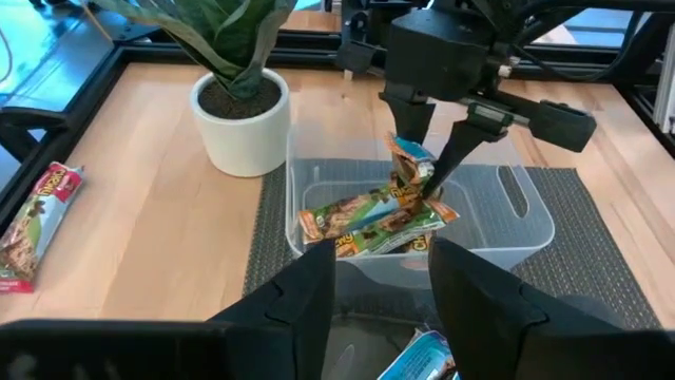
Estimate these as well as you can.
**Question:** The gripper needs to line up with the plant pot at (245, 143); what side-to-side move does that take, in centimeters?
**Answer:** left by 10 cm

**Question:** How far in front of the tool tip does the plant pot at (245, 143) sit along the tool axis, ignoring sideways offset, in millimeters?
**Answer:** 222 mm

